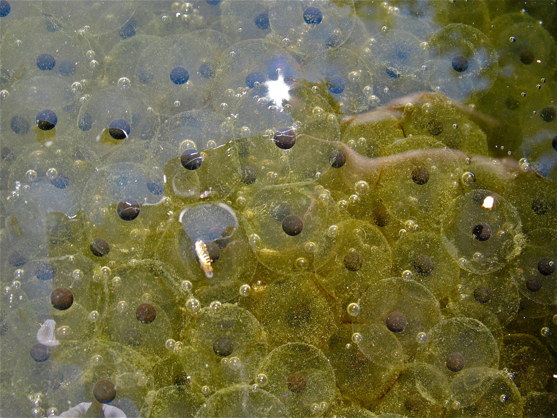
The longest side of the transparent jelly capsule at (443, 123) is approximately 0.010 meters.
